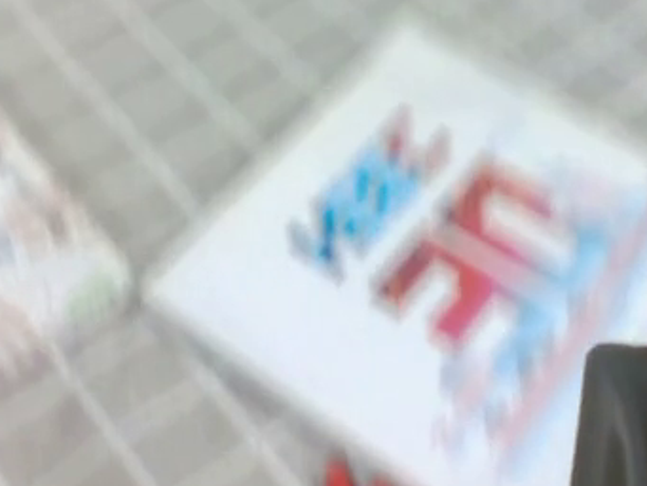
1. From the camera, how far is the point at x=562, y=316?
A. 0.080 metres
B. 0.278 metres
C. 0.520 metres
D. 0.149 metres
C. 0.520 metres
2. What's the distance from my viewpoint to the point at x=501, y=84?
A. 0.611 metres
B. 0.347 metres
A. 0.611 metres
3. Is the point at x=167, y=154 set back farther from the camera than the point at x=331, y=395?
A. Yes
B. No
A. Yes
4. Where along the depth axis is the point at x=82, y=118, counting from the camera?
A. 1.095 metres
B. 0.603 metres
B. 0.603 metres
